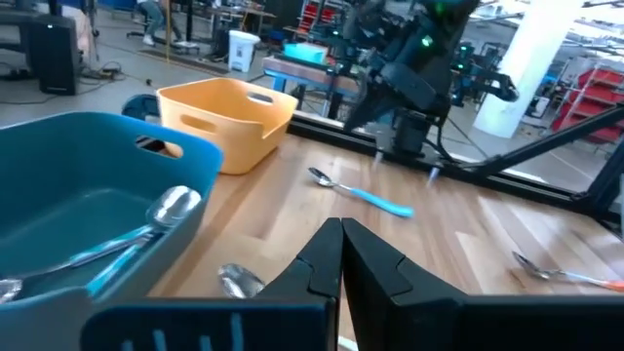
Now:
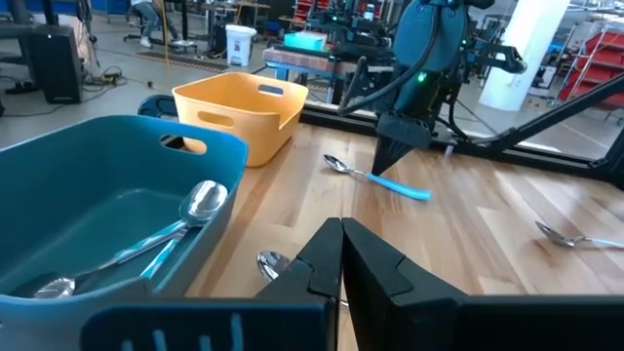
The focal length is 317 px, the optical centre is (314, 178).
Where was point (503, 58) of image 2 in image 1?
[498, 85]
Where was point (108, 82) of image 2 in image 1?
[106, 76]
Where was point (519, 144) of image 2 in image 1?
[504, 171]
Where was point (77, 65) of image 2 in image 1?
[75, 57]
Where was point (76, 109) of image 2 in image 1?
[70, 101]
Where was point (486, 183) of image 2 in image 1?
[468, 208]
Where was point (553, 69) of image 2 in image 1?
[546, 100]
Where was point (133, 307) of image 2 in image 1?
on the gripper
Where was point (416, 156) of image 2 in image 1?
[401, 176]
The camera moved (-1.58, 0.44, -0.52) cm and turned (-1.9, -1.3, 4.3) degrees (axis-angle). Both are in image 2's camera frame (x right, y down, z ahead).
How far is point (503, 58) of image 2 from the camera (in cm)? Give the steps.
Match in image 1: (498, 85)
Lens distortion: small
Without the rotation = (498, 85) rotated by (1.9, 1.3, -4.3) degrees = (502, 58)
Shift in x = 502 - 503 = -1 px, too small to triangulate
Depth ≈ 145.6 cm
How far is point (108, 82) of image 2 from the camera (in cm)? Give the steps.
Match in image 1: (106, 76)
Lens distortion: small
Without the rotation = (106, 76) rotated by (1.9, 1.3, -4.3) degrees = (107, 82)
Shift in x = 107 - 108 = -1 px, too small to triangulate
Depth ≈ 332.6 cm
